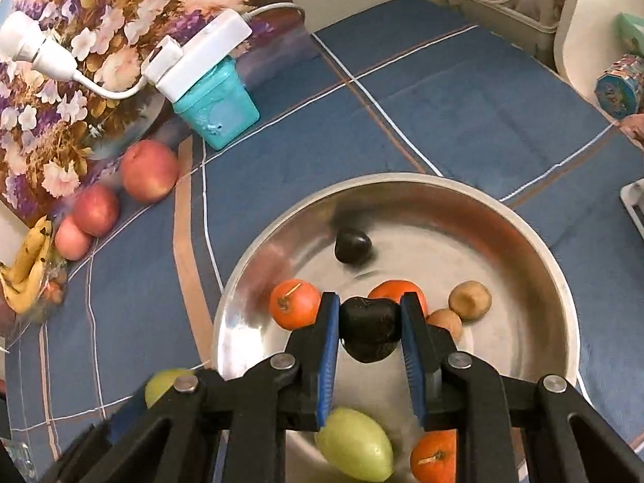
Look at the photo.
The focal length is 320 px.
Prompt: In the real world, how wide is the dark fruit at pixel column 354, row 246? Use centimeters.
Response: approximately 2.6cm

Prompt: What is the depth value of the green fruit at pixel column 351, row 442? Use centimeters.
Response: approximately 14.0cm

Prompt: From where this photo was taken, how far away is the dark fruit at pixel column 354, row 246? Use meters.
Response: approximately 0.214m

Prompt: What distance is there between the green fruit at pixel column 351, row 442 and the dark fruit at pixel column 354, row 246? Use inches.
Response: approximately 4.9in

